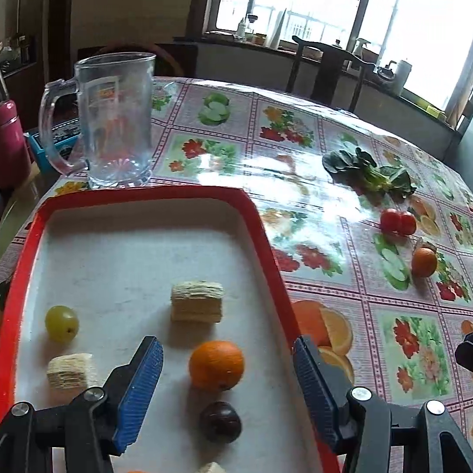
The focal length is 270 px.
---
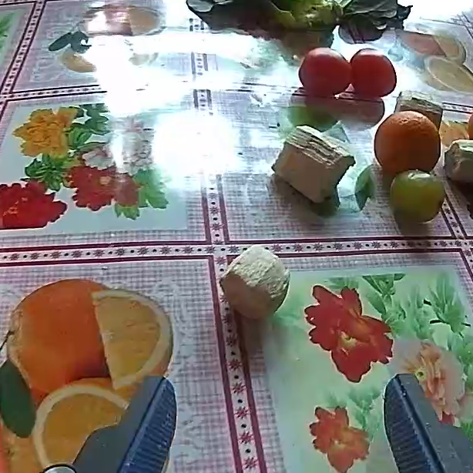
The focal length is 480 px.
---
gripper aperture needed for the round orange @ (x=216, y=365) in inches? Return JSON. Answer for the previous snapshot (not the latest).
{"estimate_in": 1.3}
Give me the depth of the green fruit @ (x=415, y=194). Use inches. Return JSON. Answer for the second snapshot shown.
{"estimate_in": 8.6}
